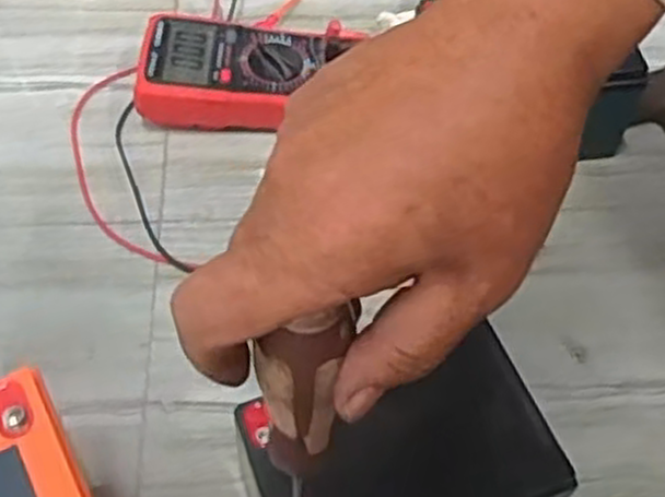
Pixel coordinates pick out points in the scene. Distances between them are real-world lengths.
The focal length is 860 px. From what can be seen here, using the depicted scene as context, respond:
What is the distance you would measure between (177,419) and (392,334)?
1.167ft

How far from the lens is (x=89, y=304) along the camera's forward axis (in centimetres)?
62.9

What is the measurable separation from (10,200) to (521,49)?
0.542 meters

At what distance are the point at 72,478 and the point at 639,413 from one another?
0.383m

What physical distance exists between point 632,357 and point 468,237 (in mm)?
427

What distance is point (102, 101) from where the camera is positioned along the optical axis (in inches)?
28.86

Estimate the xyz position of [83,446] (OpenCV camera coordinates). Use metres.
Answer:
(-0.160, 0.125, 0.568)

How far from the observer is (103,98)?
0.734 metres

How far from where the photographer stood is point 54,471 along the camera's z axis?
0.383 meters

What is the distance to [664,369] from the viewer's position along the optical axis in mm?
615

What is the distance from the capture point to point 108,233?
66.0cm

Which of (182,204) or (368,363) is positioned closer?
(368,363)

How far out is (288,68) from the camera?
2.286ft

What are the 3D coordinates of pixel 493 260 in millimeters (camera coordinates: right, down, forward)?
(44, 3, 241)

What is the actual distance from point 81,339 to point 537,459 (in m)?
0.324

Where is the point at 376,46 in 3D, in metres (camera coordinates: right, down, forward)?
(0.014, -0.063, 0.259)

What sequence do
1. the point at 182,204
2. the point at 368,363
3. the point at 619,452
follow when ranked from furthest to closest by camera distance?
the point at 182,204, the point at 619,452, the point at 368,363

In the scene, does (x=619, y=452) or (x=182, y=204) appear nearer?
(x=619, y=452)

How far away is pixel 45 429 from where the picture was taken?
391mm

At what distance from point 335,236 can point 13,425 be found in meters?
0.224

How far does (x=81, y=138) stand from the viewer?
2.340 ft

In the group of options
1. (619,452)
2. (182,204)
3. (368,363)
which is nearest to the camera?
(368,363)
